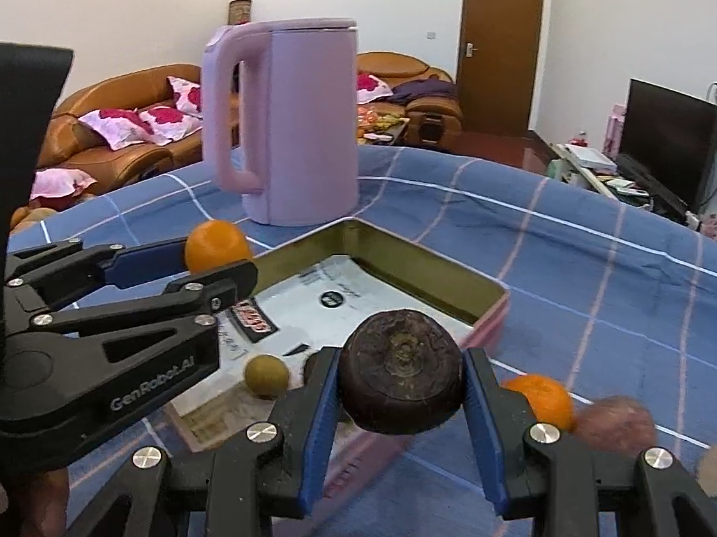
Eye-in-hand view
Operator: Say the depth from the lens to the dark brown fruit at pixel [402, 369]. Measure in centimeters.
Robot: Roughly 10.6 centimeters.
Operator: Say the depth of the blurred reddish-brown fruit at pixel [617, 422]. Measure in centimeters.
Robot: Roughly 15.4 centimeters.
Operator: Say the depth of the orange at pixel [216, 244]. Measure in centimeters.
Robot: Roughly 17.3 centimeters.
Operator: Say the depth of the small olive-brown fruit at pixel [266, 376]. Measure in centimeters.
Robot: Roughly 19.6 centimeters.
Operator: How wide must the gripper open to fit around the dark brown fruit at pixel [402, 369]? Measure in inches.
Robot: That'd be about 1.4 inches.
